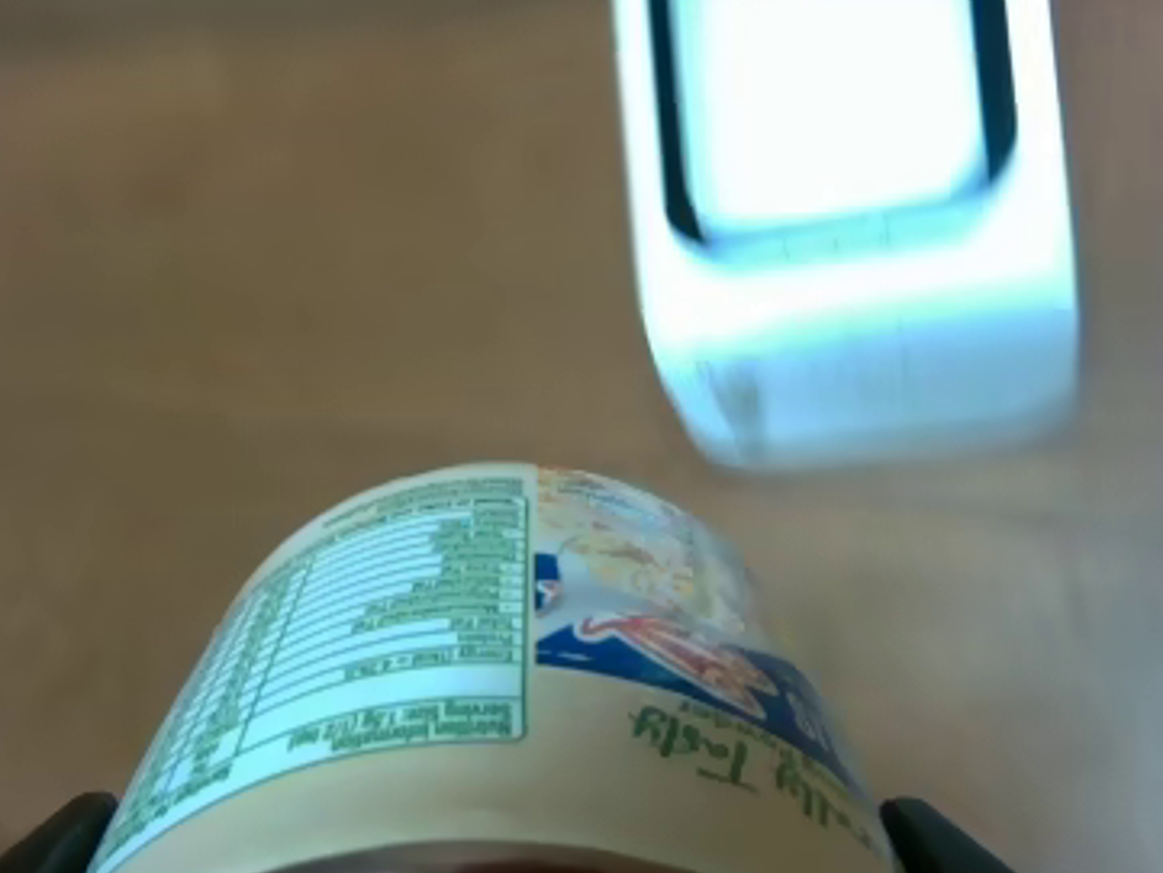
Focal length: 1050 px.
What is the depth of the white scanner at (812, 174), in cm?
21.2
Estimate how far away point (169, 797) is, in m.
0.078
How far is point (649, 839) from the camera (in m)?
0.068
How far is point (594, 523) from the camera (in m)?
0.102
